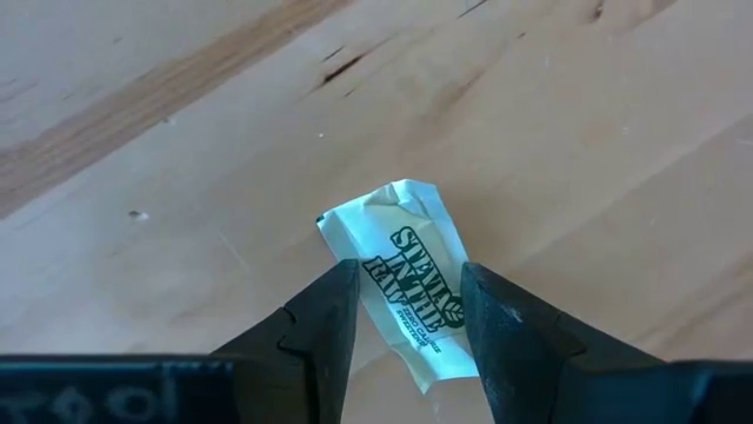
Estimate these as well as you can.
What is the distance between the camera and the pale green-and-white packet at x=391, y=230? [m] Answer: 0.099 meters
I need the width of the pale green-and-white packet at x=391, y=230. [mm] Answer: 28 millimeters
